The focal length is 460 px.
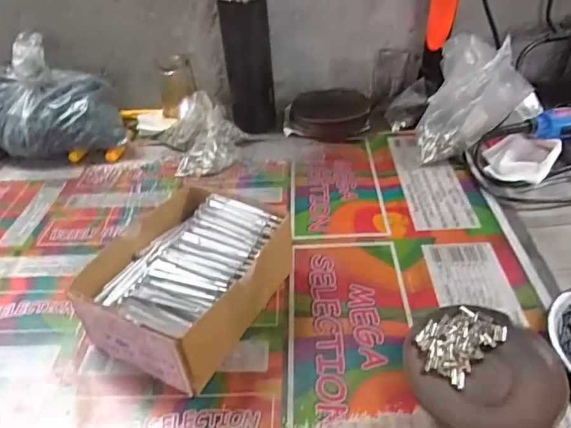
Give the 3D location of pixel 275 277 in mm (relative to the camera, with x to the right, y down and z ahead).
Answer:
(-9, 59, 428)

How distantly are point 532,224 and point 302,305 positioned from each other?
0.912ft

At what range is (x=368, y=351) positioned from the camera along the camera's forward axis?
0.38m

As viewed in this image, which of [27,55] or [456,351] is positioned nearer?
[456,351]

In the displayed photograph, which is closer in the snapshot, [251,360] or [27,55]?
[251,360]

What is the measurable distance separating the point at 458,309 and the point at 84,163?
0.52 metres

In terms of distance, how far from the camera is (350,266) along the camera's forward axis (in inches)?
18.05

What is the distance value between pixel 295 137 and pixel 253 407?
0.42 metres

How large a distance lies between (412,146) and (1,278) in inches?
20.25

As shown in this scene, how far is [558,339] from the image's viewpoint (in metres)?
0.37

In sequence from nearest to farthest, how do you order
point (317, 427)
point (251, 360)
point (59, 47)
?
point (317, 427), point (251, 360), point (59, 47)

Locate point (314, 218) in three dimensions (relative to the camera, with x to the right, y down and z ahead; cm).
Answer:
(3.4, 0.5, 52.3)

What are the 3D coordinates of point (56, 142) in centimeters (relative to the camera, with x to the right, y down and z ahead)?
(-30.8, -9.7, 63.2)

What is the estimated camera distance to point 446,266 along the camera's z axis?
0.45 metres

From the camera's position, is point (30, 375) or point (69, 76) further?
point (69, 76)

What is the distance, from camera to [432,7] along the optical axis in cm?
61.6

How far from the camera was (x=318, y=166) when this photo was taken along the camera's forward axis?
2.004 ft

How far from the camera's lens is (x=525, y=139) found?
0.59m

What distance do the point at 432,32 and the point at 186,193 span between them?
41.7cm

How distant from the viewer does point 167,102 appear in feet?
2.29

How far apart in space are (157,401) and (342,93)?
520 mm

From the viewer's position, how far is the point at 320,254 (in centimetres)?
47.5

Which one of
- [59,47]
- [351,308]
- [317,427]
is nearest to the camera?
[317,427]
